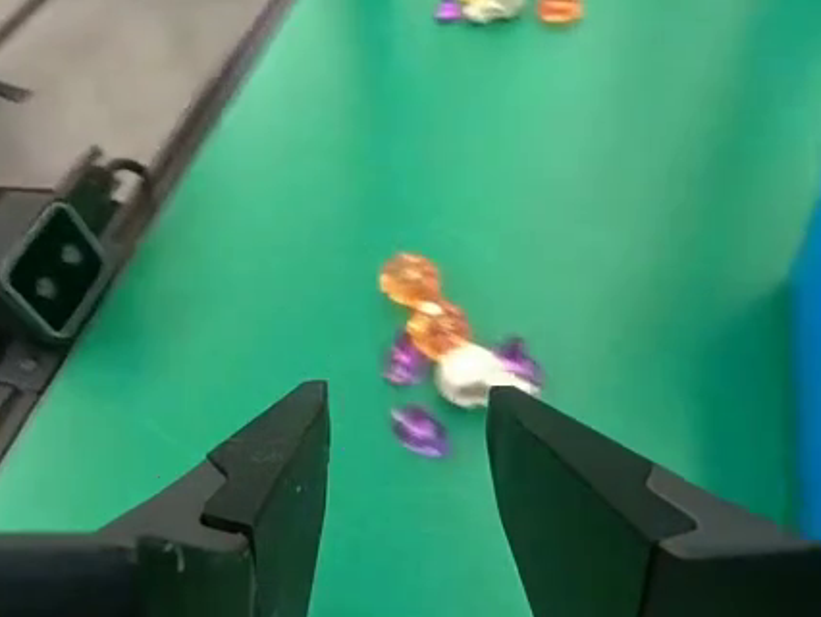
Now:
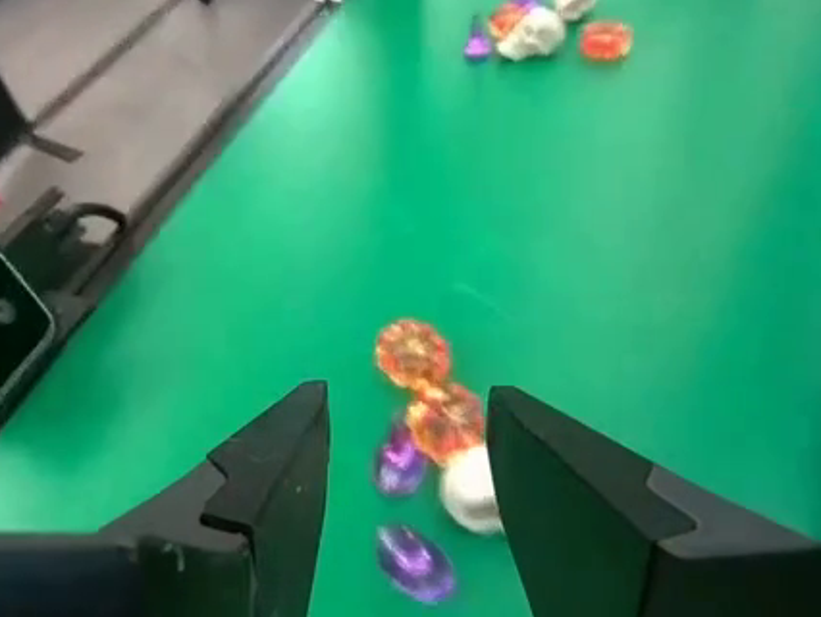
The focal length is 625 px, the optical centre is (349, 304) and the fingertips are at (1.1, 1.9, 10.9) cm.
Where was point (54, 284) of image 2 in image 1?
[99, 230]
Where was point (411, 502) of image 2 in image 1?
[415, 388]
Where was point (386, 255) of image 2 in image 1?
[382, 198]
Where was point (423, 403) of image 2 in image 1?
[420, 317]
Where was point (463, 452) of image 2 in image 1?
[454, 351]
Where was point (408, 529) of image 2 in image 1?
[413, 407]
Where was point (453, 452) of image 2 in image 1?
[446, 351]
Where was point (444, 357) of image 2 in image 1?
[435, 281]
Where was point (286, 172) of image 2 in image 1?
[285, 126]
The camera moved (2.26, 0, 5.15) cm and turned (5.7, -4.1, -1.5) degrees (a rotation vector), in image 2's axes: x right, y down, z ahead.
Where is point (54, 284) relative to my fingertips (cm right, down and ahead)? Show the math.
Match in image 1: (99, 230)
Lens distortion: small
With the camera's turn undone = (99, 230) rotated by (-5.7, 4.1, 1.5) degrees = (152, 288)
Shift in x = 152 - 54 = 98 px
Pixels from centre = 152 - 349 = -197 px
Depth = (focal length · move right - pixels from centre · move ahead) / shift = (625 · 2.26 - (-197) · 5.15) / 98 = (1412.5 - (-1014.55)) / 98 = 2427.05 / 98 = 24.8 cm
Right of the camera = (x - centre x) · depth / focal length = (54 - 349) · 24.8 / 625 = -11.7 cm
Down from the camera = (y - centre y) · depth / focal length = (284 - 304) · 24.8 / 625 = -0.8 cm
Offset = (right, down, depth) - fingertips = (-11.7, -0.8, 24.8) - (1.1, 1.9, 10.9) = (-12.8, -2.7, 13.9) cm
Between the fingers? no
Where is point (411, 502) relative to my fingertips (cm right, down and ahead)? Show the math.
Match in image 1: (415, 388)
Lens distortion: small
With the camera's turn undone = (415, 388) rotated by (-5.7, 4.1, 1.5) degrees = (459, 456)
Shift in x = 459 - 411 = 48 px
Pixels from centre = 459 - 349 = 110 px
Depth = (focal length · move right - pixels from centre · move ahead) / shift = (625 · 2.26 - 110 · 5.15) / 48 = (1412.5 - 566.5) / 48 = 846 / 48 = 17.6 cm
Right of the camera = (x - centre x) · depth / focal length = (411 - 349) · 17.6 / 625 = 1.7 cm
Down from the camera = (y - centre y) · depth / focal length = (502 - 304) · 17.6 / 625 = 5.6 cm
Offset = (right, down, depth) - fingertips = (1.7, 5.6, 17.6) - (1.1, 1.9, 10.9) = (0.6, 3.7, 6.7) cm
Between the fingers? no
